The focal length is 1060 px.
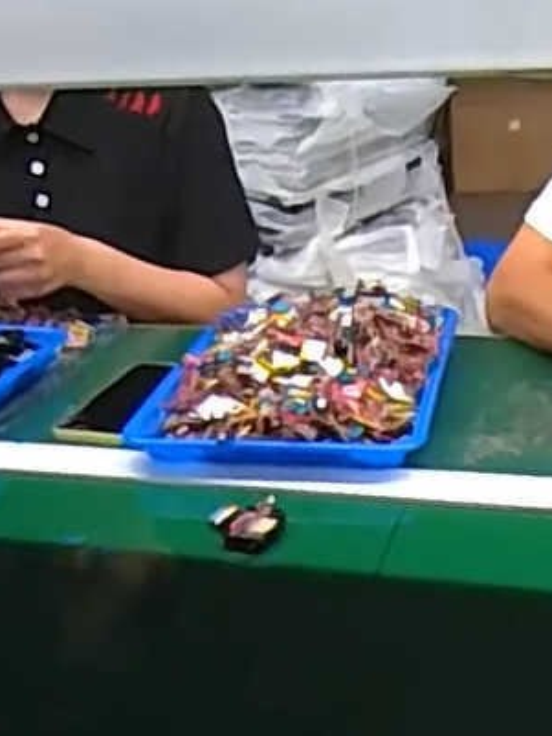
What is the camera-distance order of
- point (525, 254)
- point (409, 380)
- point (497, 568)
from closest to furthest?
point (497, 568) → point (409, 380) → point (525, 254)

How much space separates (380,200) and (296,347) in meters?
0.809

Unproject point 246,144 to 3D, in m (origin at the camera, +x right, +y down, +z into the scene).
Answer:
(-0.042, -0.328, 1.603)

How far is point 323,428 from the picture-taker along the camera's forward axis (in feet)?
2.657

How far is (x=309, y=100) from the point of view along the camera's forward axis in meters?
1.559

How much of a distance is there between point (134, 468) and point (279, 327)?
0.201 metres

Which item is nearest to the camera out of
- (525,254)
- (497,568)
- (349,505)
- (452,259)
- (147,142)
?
(497,568)

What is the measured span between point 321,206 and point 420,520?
943 millimetres

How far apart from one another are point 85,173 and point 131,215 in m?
0.068

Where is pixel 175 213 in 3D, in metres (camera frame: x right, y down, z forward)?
(-0.109, -0.167, 1.188)

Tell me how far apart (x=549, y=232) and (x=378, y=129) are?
66.3 cm

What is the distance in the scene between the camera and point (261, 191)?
5.298 feet

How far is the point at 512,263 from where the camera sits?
101.8cm

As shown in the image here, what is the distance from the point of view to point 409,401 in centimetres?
84.9

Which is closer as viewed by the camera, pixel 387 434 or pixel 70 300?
pixel 387 434

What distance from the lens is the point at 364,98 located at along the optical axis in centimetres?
160.2

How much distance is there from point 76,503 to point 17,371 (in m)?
0.168

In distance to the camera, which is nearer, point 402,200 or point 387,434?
point 387,434

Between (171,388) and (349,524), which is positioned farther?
(171,388)

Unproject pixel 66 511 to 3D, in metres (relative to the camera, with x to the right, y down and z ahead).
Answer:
(-0.169, 0.116, 0.864)

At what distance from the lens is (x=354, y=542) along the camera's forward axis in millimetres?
719

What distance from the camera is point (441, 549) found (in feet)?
2.311

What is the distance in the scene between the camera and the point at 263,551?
0.724m
